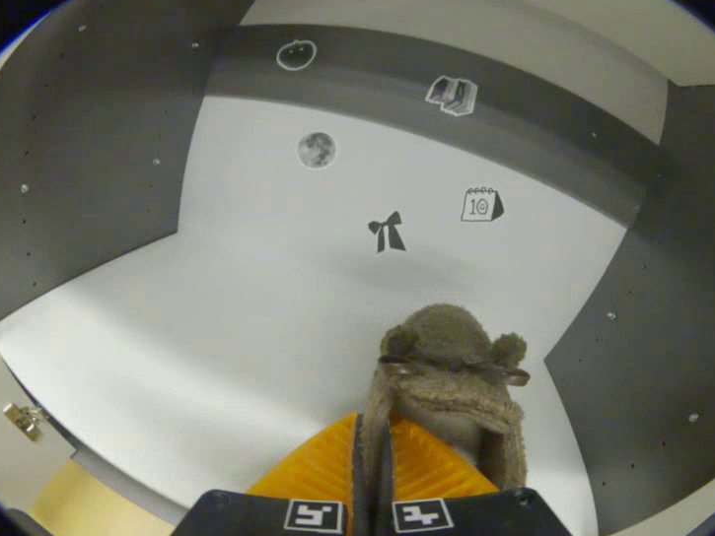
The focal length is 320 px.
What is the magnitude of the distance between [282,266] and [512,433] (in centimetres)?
29.1

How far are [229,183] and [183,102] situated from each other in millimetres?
123

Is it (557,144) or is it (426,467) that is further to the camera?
(557,144)

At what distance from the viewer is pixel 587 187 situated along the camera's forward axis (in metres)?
0.235

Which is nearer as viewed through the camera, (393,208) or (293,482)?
(293,482)

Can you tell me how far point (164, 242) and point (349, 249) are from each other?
225 millimetres

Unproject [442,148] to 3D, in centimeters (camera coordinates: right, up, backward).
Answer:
(7.5, 12.5, -26.1)

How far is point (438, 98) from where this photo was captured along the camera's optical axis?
242 millimetres

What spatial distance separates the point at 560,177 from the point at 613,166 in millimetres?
66

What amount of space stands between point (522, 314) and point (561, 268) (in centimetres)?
7.2

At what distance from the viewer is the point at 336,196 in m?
0.304

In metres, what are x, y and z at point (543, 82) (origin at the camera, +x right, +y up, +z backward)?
(0.168, 0.201, -0.205)

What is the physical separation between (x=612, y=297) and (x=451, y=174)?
20.9 cm

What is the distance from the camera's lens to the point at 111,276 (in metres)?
0.244

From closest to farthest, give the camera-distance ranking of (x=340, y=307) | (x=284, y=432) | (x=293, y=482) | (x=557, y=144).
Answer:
(x=293, y=482)
(x=284, y=432)
(x=557, y=144)
(x=340, y=307)

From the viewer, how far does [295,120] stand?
0.915 feet

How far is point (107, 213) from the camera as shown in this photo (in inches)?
8.90

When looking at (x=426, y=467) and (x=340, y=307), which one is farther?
(x=340, y=307)

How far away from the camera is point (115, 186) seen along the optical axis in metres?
0.223

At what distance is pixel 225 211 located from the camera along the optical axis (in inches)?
13.15

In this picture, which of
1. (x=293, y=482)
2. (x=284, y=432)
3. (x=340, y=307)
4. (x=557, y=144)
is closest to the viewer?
(x=293, y=482)

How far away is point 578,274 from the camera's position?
0.886ft

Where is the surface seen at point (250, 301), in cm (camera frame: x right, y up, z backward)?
(-10.3, -3.6, -28.9)
